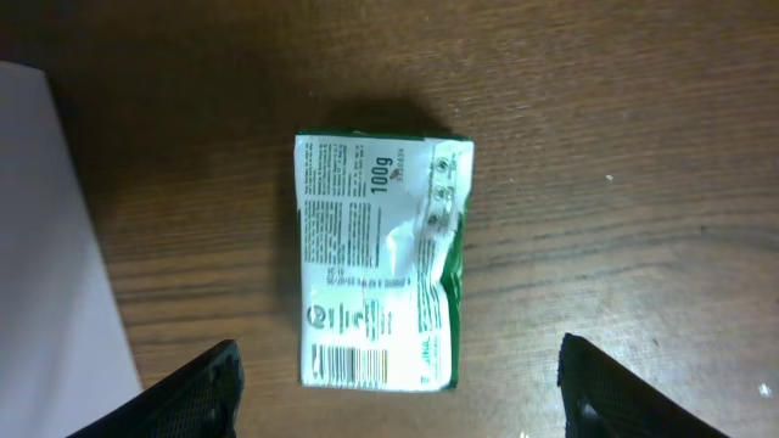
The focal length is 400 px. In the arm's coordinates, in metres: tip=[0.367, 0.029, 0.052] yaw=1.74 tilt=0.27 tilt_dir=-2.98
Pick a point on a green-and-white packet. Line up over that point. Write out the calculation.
Green-and-white packet: pixel (382, 184)
Where the gripper would land: (385, 311)
Offset right in the image ≈ -0.001 m
Offset up in the image ≈ 0.041 m
Image right, in the arm's axes = (cos(yaw), sin(yaw)) = (cos(1.74), sin(1.74)) = (-0.168, 0.986)
Image up, in the arm's axes = (-sin(yaw), cos(yaw)) = (-0.986, -0.168)
Move = offset right · image right + offset up · image up = -0.001 · (-0.168, 0.986) + 0.041 · (-0.986, -0.168) = (-0.040, -0.008) m
Target = tip + move = (0.367, 0.029) + (-0.040, -0.008) = (0.327, 0.021) m
Distance to move = √((-0.040)² + (-0.008)²) = 0.041 m
Lined up before the move (within 0.02 m)? 0.041 ≥ 0.02, so no
